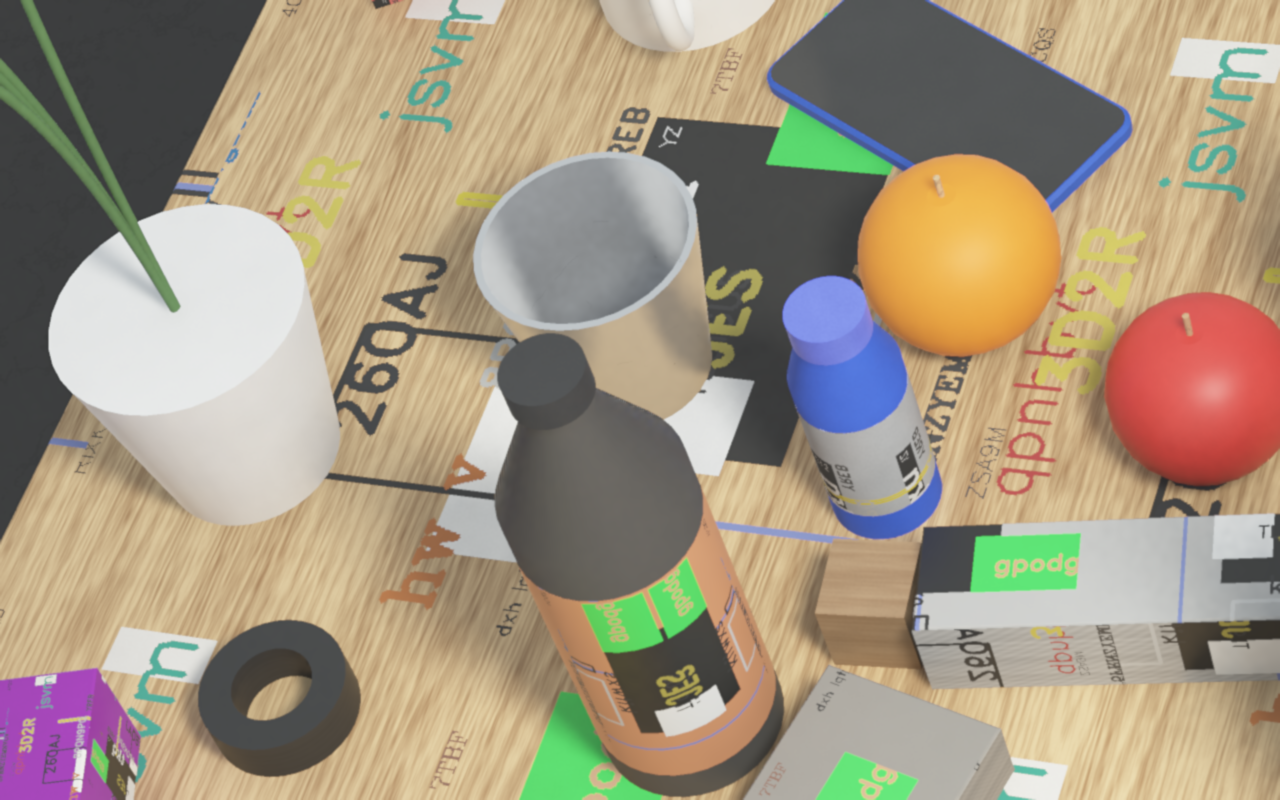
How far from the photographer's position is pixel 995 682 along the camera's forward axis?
4.612 ft

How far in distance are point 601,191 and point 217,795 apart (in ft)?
0.900

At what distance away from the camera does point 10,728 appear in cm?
144.8

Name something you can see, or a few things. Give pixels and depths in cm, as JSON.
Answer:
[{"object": "bottle", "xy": [632, 577], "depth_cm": 131.2}]

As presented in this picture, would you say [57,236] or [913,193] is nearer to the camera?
[913,193]

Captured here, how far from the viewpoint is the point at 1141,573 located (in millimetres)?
1376

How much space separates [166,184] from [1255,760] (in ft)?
5.471

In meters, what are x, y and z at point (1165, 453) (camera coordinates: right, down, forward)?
(0.188, 0.019, 1.406)

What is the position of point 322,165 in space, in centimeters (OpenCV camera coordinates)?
(-13.4, -9.9, 165.7)

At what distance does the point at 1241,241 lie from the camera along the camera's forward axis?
59.32 inches

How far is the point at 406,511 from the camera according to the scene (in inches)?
60.19

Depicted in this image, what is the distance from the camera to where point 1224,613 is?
135.7 cm

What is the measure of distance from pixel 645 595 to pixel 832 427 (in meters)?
0.126

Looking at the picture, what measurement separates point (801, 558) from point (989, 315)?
11.4cm

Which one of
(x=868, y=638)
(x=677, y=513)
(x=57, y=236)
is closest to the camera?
(x=677, y=513)

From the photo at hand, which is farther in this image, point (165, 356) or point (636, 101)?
point (636, 101)

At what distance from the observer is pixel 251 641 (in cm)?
148.4

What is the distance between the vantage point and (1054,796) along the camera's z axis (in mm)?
1375
